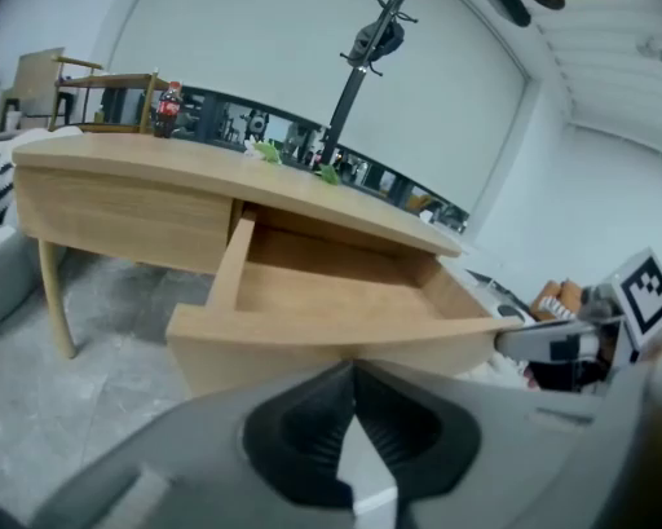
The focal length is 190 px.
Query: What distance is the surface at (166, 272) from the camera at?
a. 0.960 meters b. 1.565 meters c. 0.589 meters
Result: c
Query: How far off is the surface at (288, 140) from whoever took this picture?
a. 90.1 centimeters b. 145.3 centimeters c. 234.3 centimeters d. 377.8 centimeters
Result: b
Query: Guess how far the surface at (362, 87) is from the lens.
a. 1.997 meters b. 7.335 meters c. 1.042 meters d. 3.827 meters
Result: c
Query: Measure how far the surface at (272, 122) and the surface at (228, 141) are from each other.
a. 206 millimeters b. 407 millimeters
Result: b
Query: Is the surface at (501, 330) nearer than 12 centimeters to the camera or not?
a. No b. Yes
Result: a
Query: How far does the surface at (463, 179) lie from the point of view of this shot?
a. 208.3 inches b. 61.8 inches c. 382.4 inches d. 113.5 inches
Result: b
